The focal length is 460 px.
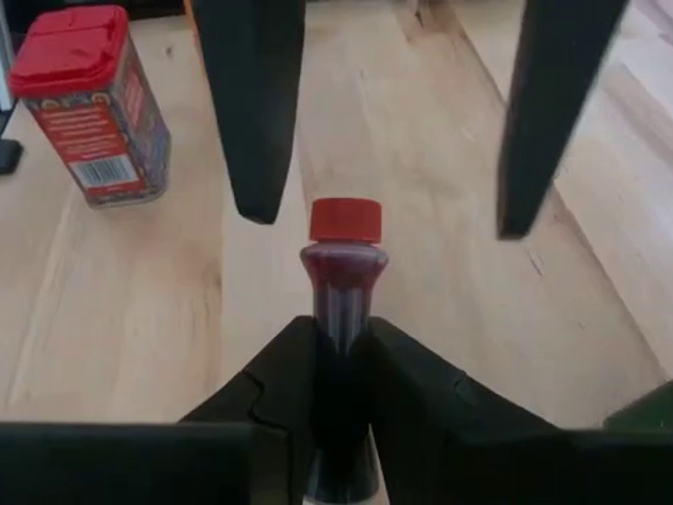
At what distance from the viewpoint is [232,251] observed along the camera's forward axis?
23.2 centimetres

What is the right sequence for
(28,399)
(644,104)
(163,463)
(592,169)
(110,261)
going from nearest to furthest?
(163,463)
(28,399)
(110,261)
(592,169)
(644,104)

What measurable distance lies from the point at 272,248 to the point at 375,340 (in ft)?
0.488

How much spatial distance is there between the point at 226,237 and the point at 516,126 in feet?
0.621

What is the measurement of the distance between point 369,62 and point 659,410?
0.896 feet

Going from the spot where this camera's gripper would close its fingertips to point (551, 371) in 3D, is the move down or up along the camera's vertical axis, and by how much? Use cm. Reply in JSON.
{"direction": "down", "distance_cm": 3.1}

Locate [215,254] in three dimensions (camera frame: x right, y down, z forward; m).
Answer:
(-0.063, 0.001, 0.231)

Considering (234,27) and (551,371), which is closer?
(234,27)

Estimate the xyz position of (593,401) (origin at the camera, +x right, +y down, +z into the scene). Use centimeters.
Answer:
(10.3, 6.0, 18.9)

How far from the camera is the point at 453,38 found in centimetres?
34.8

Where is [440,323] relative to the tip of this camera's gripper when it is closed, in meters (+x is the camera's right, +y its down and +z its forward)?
(0.044, 0.013, 0.100)

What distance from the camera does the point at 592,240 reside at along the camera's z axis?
237mm

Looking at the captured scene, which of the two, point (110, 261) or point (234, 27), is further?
point (110, 261)

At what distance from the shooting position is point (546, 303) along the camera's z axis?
215mm

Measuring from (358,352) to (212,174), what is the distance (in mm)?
198

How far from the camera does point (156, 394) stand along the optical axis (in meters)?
0.188

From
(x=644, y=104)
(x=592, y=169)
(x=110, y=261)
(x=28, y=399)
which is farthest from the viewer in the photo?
(x=644, y=104)

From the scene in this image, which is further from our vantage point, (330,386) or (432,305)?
(432,305)

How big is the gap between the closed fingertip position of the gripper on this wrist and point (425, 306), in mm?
112

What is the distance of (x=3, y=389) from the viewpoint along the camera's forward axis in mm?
188

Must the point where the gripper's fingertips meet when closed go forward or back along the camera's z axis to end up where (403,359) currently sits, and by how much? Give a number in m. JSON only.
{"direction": "back", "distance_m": 0.029}

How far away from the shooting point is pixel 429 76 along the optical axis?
0.320m

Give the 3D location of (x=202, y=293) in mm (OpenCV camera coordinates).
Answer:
(-65, 20, 218)

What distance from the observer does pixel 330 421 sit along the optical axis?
9.2 centimetres

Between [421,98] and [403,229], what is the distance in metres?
0.112

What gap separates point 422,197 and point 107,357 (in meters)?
0.178

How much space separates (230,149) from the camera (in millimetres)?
76
